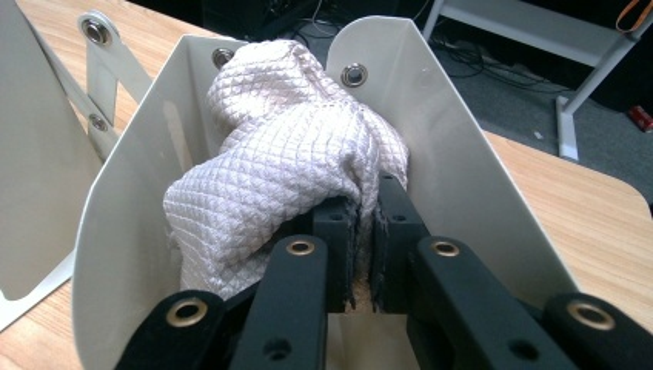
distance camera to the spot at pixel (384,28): 11.6 centimetres.
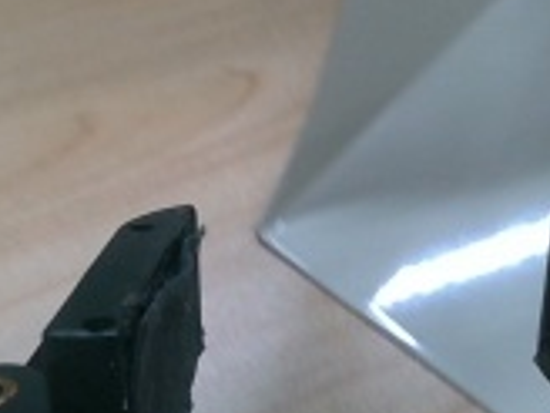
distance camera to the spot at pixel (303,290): 15.5 centimetres.
